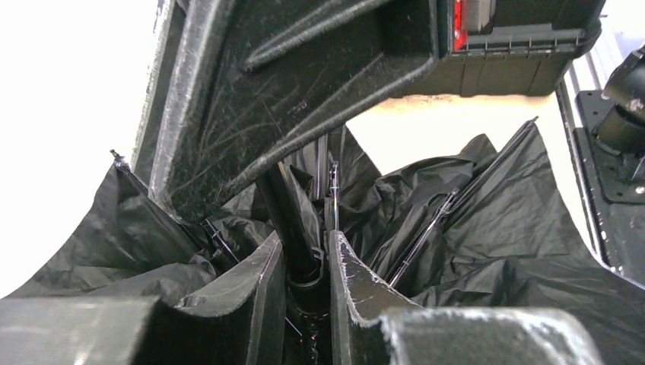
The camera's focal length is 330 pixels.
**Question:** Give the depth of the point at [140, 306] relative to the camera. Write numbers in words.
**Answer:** Three centimetres.

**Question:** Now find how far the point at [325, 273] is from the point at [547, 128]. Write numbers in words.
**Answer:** Fifty-three centimetres.

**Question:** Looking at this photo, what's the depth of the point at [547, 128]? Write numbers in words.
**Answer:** Fifty centimetres.

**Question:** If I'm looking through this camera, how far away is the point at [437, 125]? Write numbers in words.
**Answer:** Fifty-five centimetres.

